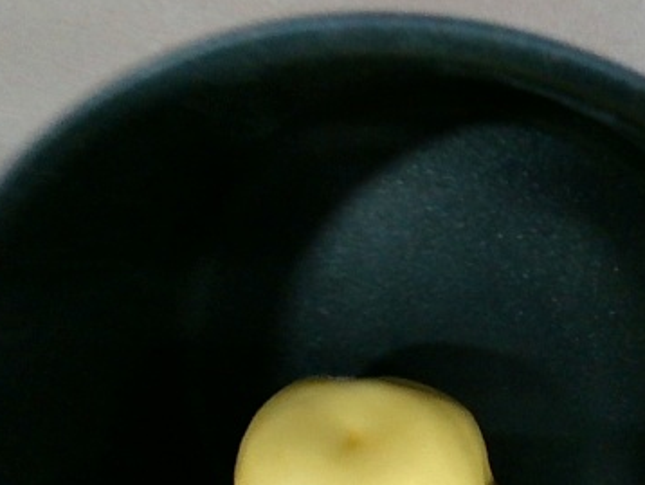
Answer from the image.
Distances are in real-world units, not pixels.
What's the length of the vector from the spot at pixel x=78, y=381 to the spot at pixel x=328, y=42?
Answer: about 10.4 cm
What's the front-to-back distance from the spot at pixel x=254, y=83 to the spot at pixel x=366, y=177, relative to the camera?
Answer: about 6.2 cm
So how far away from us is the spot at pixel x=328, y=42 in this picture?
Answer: about 10.9 cm
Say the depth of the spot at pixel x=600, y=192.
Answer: about 16.9 cm
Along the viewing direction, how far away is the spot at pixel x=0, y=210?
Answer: about 12.7 cm
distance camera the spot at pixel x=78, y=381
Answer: about 16.9 cm
